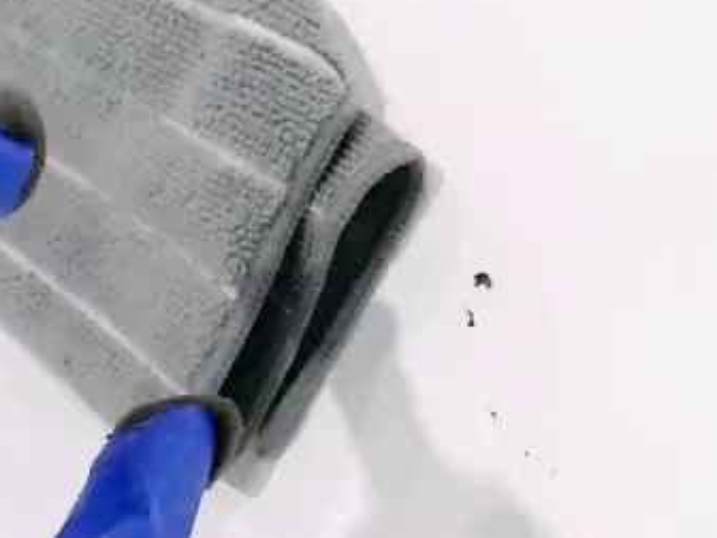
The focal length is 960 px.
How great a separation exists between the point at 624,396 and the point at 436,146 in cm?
6.1

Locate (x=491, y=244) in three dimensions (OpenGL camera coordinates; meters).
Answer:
(0.026, 0.005, -0.195)

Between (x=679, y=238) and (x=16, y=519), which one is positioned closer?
(x=679, y=238)

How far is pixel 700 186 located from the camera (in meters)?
0.178

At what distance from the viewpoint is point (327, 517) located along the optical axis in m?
0.220

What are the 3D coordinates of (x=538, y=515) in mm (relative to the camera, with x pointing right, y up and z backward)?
(36, -50, -198)

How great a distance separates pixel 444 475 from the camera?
206 millimetres

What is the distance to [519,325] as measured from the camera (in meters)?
0.195

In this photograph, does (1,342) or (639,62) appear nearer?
(639,62)

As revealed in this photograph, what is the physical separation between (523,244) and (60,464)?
141 mm

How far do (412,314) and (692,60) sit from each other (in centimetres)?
7.1

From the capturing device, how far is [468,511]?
0.672 ft

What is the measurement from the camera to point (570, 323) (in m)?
0.190

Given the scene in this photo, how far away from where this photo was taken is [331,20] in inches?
8.00

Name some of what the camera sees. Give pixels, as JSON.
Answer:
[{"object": "towel", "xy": [16, 11]}]

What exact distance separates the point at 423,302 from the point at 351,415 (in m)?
0.032

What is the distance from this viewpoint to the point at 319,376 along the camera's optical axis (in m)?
0.215
